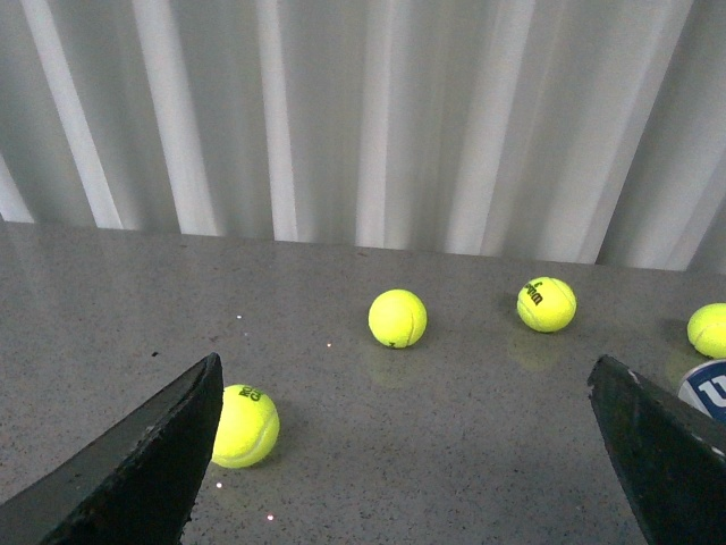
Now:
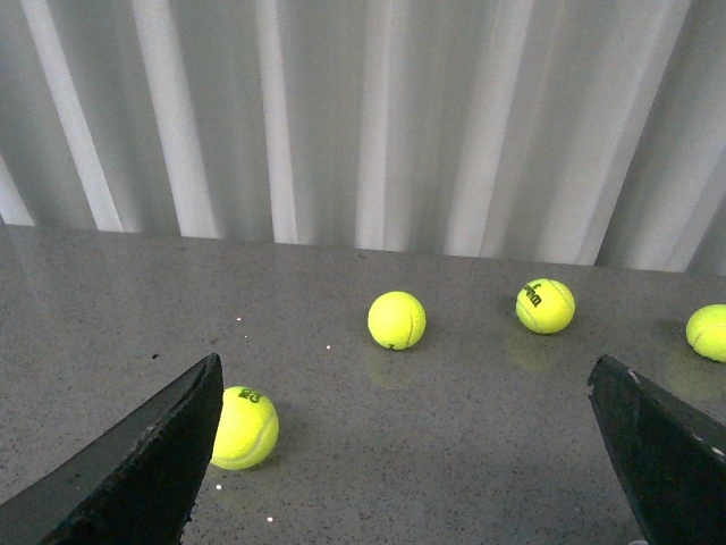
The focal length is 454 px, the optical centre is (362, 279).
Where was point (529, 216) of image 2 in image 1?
[530, 214]
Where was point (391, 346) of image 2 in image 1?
[392, 345]
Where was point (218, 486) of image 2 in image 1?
[218, 484]
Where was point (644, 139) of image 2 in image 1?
[646, 137]
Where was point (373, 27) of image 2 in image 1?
[374, 24]
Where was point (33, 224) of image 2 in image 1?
[32, 221]
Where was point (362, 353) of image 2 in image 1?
[363, 351]
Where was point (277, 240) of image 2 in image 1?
[277, 237]
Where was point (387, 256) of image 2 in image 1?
[388, 253]
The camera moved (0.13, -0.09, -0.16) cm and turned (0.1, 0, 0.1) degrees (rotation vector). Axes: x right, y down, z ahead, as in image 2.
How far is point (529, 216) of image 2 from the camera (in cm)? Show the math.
In image 1: (530, 214)
Lens distortion: small
Without the rotation = (530, 214) rotated by (-0.1, 0, -0.1) degrees = (530, 215)
Disparity in x = 530 - 529 = 1 px, too small to triangulate
Depth ≈ 72.2 cm
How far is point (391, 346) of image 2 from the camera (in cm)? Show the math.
In image 1: (392, 345)
Lens distortion: small
Without the rotation = (392, 345) rotated by (-0.1, 0, -0.1) degrees = (392, 346)
Disparity in x = 392 - 391 = 1 px, too small to triangulate
Depth ≈ 51.8 cm
